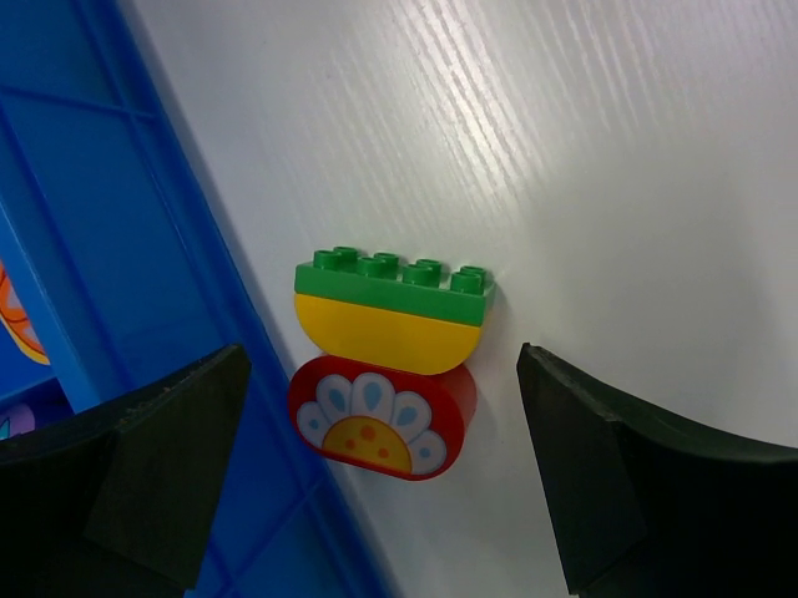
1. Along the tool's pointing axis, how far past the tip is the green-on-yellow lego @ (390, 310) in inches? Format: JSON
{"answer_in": 0.6}
